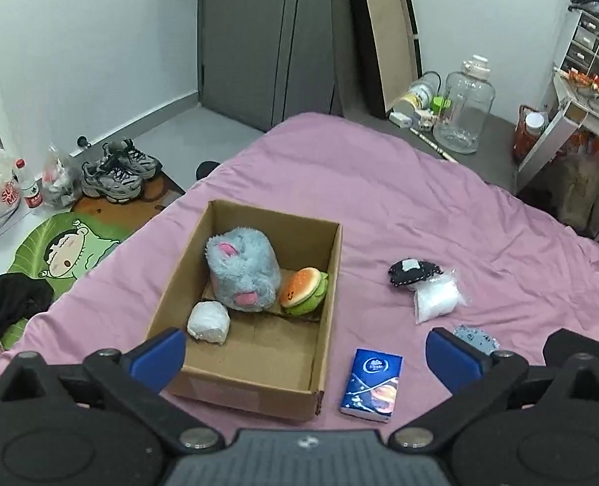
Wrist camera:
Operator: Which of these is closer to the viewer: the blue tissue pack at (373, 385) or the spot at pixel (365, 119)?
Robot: blue tissue pack at (373, 385)
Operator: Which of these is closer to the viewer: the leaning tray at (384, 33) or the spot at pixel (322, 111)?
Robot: leaning tray at (384, 33)
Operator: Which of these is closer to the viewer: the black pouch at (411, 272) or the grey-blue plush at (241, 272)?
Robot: grey-blue plush
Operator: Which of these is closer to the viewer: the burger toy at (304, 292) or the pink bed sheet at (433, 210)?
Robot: burger toy
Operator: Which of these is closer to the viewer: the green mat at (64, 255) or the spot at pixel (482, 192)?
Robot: spot at pixel (482, 192)
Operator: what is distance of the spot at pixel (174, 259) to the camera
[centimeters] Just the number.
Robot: 46.5
